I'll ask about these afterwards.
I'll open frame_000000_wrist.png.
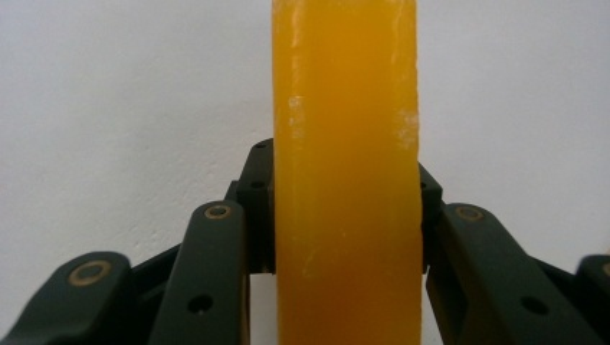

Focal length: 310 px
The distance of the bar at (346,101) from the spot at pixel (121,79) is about 12.6 cm.
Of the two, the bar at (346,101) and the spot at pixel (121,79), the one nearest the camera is the bar at (346,101).
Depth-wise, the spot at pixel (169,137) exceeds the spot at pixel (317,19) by 7.5 cm.
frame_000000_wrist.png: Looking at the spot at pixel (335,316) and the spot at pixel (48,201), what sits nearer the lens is the spot at pixel (335,316).
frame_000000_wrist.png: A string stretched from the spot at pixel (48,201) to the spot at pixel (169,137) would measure 6.2 cm.
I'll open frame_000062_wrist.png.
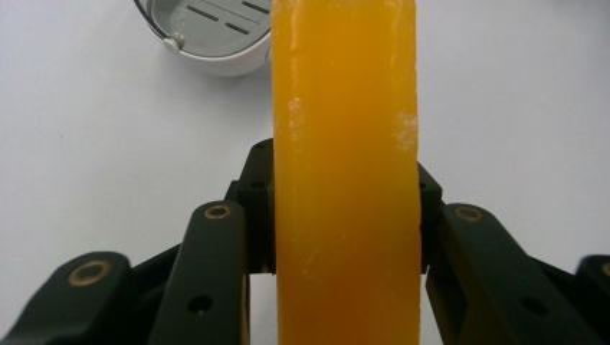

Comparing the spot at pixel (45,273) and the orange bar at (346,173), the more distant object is the spot at pixel (45,273).
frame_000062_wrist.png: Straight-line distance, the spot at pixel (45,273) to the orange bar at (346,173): 21.3 cm.
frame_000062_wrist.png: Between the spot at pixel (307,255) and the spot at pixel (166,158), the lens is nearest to the spot at pixel (307,255).
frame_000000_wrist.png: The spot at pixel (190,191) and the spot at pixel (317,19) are 10.2 cm apart.
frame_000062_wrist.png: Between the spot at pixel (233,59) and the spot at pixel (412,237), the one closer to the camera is the spot at pixel (412,237).
